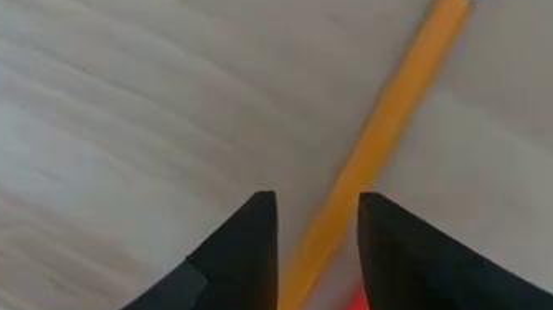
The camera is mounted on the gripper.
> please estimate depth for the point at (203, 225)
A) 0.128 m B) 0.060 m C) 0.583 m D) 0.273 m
A) 0.128 m
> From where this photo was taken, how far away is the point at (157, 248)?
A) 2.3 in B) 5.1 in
B) 5.1 in
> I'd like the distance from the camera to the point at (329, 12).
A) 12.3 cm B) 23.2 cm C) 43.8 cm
A) 12.3 cm
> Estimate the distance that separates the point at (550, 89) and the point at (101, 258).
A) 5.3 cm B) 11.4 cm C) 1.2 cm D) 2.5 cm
B) 11.4 cm
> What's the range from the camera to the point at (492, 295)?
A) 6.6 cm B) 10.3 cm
A) 6.6 cm
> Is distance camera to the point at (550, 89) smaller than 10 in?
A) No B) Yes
B) Yes
